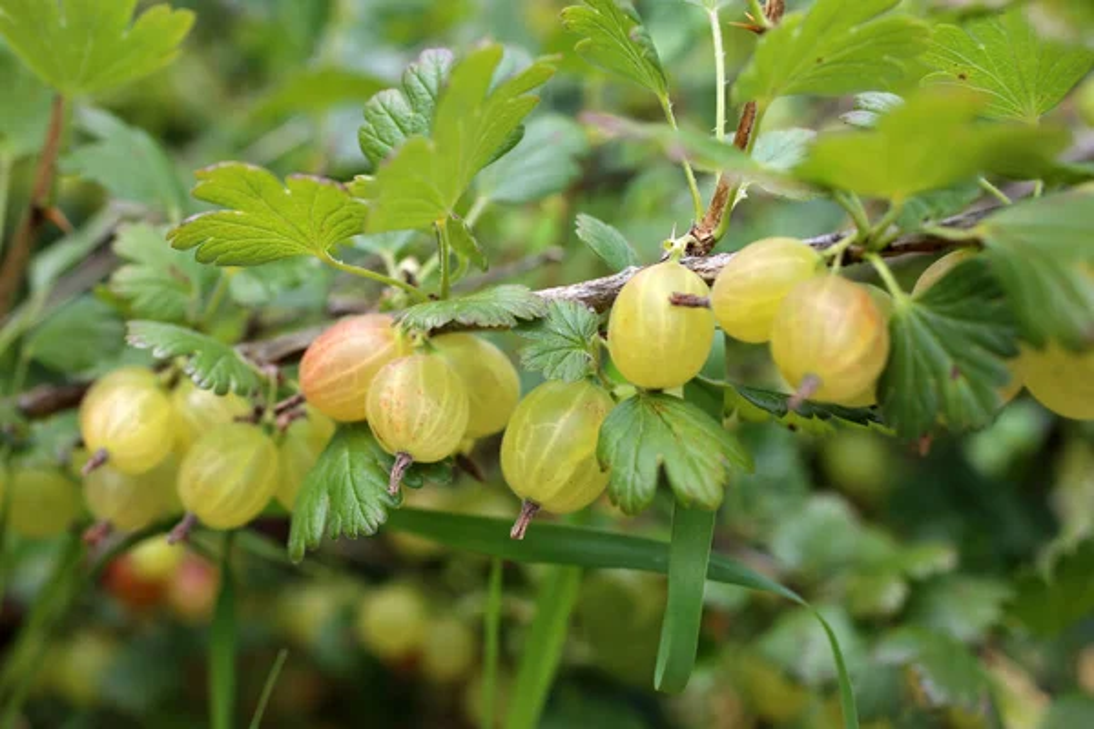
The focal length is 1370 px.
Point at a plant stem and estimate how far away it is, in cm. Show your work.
Location: (719, 73)
Edges: (715, 6), (722, 141)
Size in the image = √((722 - 715)² + (141 - 6)²) = 135 px
True size ≈ 2.1 cm
Depth = focal length × true size / size in the image = 1370 × 2.1 / 135 = 21.3 cm
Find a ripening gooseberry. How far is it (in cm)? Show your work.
Location: (555, 449)
Edges: (518, 538), (573, 383)
Size in the image = √((573 - 518)² + (538 - 383)²) = 164 px
True size ≈ 2.5 cm
Depth = focal length × true size / size in the image = 1370 × 2.5 / 164 = 20.9 cm
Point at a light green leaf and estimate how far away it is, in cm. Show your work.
Location: (930, 150)
Edges: (795, 172), (1065, 135)
Size in the image = √((1065 - 795)² + (172 - 135)²) = 273 px
True size ≈ 3.4 cm
Depth = focal length × true size / size in the image = 1370 × 3.4 / 273 = 17.1 cm
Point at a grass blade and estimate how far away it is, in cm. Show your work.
Location: (684, 596)
Edges: (671, 691), (695, 509)
Size in the image = √((695 - 671)² + (691 - 509)²) = 184 px
True size ≈ 2.9 cm
Depth = focal length × true size / size in the image = 1370 × 2.9 / 184 = 21.6 cm
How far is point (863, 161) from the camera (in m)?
0.17
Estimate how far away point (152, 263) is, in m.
0.26
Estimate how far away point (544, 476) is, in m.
0.21
